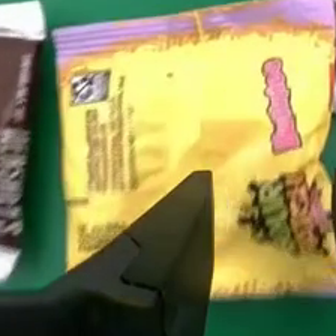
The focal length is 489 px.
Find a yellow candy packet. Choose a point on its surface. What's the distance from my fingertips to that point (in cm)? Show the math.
Where the fingertips would meet: pixel (271, 200), depth ≈ 10.9 cm
Yellow candy packet: pixel (195, 134), depth ≈ 12.1 cm
Ahead = object depth - fingertip depth = 12.1 - 10.9 = 1.2 cm
Right of the fingertips ≈ -1.8 cm
Down from the fingertips ≈ -1.4 cm
Total distance = √(ahead² + right² + down²) = √(1.2² + (-1.8)² + (-1.4)²) = 2.6 cm
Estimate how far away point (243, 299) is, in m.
0.130
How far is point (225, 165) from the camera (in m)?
0.119
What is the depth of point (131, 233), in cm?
7.5
